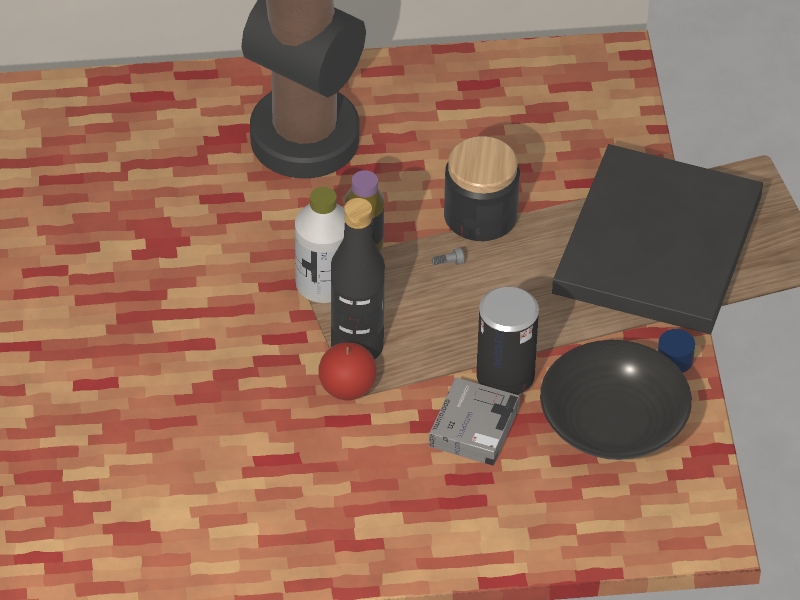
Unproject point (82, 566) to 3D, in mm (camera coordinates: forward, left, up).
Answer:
(3996, 344, -289)

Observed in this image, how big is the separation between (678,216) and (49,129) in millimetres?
762

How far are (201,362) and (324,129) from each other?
349mm

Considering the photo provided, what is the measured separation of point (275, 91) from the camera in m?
4.32

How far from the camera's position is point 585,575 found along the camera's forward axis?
4.00 meters

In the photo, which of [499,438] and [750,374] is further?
[750,374]

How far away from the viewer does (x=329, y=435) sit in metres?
4.12

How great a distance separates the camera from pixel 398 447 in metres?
4.11

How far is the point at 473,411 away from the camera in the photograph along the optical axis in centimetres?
411.2

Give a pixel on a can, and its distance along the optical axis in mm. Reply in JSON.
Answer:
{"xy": [507, 340], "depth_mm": 4075}

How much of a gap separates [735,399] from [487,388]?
3.132 ft

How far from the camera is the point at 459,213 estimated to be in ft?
14.03

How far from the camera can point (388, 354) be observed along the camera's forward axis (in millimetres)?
4193

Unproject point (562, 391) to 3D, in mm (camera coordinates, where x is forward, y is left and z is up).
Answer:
(4143, -183, -103)

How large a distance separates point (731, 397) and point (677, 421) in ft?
3.03

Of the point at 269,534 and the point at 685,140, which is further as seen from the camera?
the point at 685,140

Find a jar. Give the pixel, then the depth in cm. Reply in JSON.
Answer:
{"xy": [481, 189], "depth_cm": 423.7}

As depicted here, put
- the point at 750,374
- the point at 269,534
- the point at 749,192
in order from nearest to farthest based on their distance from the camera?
the point at 269,534 < the point at 749,192 < the point at 750,374

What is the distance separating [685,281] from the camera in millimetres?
4236
